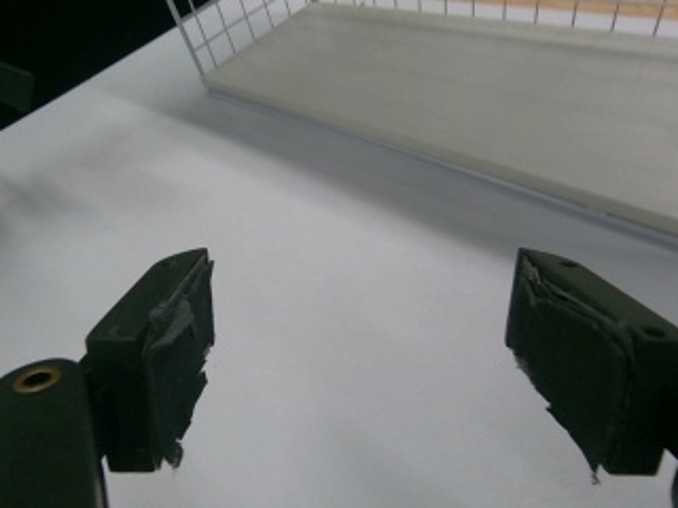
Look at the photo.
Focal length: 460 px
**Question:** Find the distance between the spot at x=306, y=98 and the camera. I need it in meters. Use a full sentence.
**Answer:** In this image, the depth of the spot at x=306, y=98 is roughly 0.344 meters.

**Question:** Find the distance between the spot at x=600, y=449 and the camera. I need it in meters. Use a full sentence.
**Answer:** In this image, the depth of the spot at x=600, y=449 is roughly 0.073 meters.

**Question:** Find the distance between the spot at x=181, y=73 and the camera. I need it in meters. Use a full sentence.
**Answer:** In this image, the depth of the spot at x=181, y=73 is roughly 0.448 meters.

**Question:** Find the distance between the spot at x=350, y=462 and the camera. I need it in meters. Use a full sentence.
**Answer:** In this image, the depth of the spot at x=350, y=462 is roughly 0.186 meters.

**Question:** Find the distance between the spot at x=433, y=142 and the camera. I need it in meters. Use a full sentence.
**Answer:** In this image, the depth of the spot at x=433, y=142 is roughly 0.282 meters.

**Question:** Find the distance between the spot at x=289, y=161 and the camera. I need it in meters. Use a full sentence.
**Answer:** In this image, the depth of the spot at x=289, y=161 is roughly 0.322 meters.

